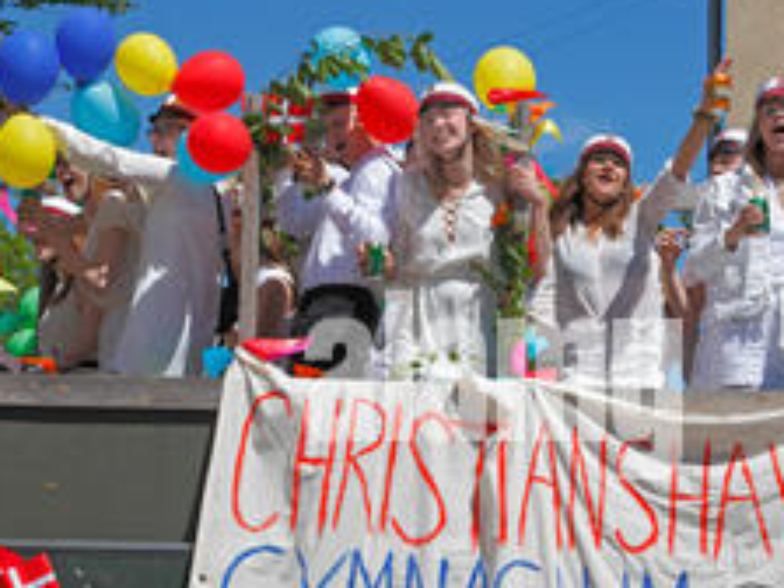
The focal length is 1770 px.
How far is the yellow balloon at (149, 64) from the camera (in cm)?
629.3
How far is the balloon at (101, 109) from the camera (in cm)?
639.5
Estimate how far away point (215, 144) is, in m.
5.66
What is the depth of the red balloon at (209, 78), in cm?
603.5
